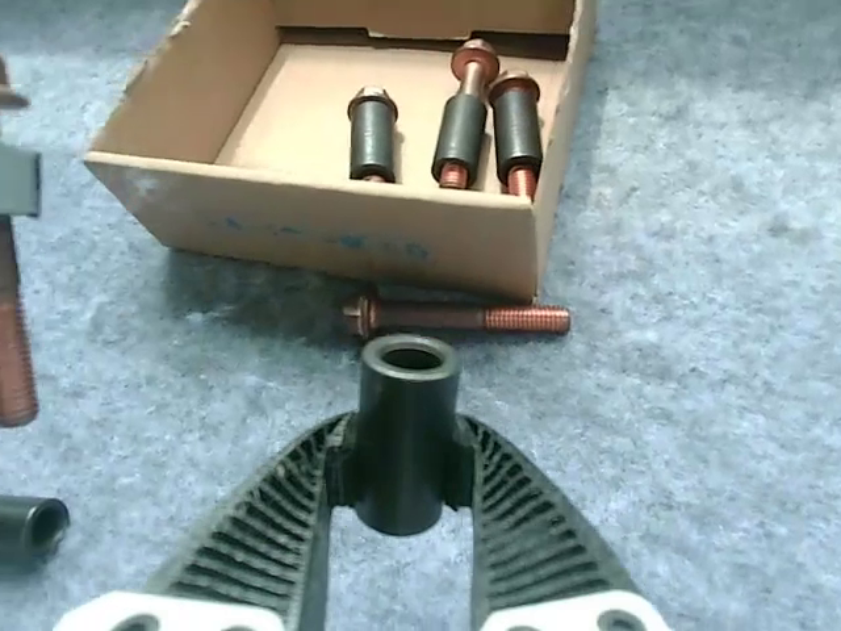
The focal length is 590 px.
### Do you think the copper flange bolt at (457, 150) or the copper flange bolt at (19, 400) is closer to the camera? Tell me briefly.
I'd say the copper flange bolt at (19, 400).

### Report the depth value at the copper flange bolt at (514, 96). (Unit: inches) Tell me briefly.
9.0 in.

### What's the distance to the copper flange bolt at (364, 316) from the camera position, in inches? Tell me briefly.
About 7.7 in.

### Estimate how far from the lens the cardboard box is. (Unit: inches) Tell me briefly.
Estimated at 10.5 in.

